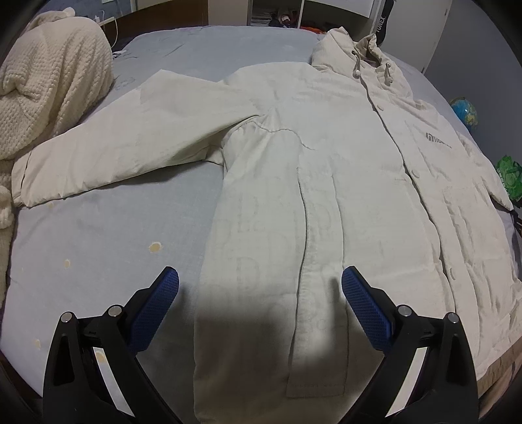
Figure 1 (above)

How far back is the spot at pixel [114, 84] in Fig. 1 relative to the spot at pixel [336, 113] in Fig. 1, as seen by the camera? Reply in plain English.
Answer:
0.127 metres behind.
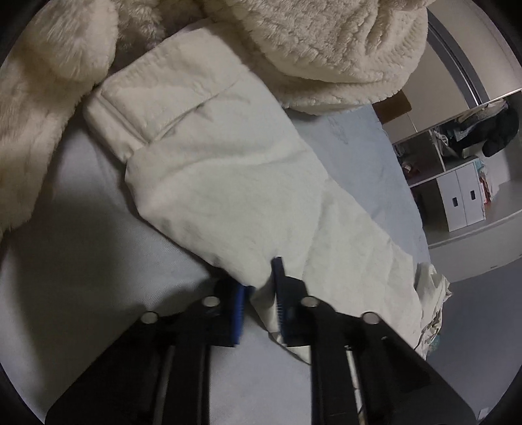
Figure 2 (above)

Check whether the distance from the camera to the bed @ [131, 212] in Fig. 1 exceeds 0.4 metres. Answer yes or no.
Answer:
No
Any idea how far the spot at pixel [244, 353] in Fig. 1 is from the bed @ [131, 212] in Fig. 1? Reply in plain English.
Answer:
Somewhere around 0.168 metres.
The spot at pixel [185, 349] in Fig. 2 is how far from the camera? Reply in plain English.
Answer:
0.051 metres from the camera.
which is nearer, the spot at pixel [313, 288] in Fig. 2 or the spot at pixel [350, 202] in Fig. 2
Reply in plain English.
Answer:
Closer: the spot at pixel [313, 288] in Fig. 2
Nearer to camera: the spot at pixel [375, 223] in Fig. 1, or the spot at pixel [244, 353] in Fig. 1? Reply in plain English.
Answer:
The spot at pixel [244, 353] in Fig. 1.
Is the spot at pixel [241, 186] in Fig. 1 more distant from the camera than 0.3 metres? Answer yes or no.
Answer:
No
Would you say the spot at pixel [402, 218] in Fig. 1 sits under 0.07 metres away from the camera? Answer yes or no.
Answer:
No
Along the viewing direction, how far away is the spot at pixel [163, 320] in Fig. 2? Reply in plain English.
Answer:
Approximately 0.065 metres.
